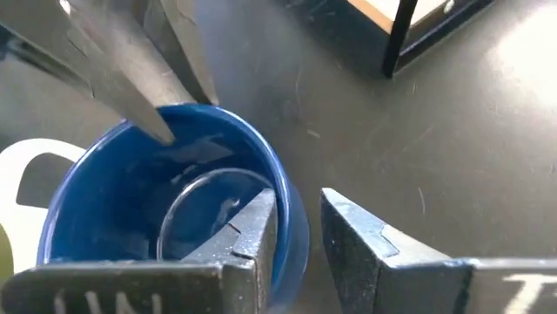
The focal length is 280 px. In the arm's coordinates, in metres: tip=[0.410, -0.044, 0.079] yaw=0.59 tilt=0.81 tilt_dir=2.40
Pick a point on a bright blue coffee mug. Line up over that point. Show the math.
Bright blue coffee mug: at (165, 192)
Going straight down, the gripper lands at: (304, 205)
Error right in the picture ≈ -0.083 m
Error up in the picture ≈ 0.020 m
Picture right, in the arm's axes = (cos(yaw), sin(yaw)) = (cos(0.59), sin(0.59)) = (0.831, 0.556)
Picture up, in the arm's axes = (-sin(yaw), cos(yaw)) = (-0.556, 0.831)
Move = error right * picture right + error up * picture up = -0.083 * (0.831, 0.556) + 0.020 * (-0.556, 0.831) = (-0.080, -0.030) m
Target = tip + move = (0.410, -0.044) + (-0.080, -0.030) = (0.330, -0.074) m
Distance to move = sqrt((-0.080)^2 + (-0.030)^2) = 0.085 m
Lined up before moving (within 0.02 m)? 0.085 >= 0.02, so no
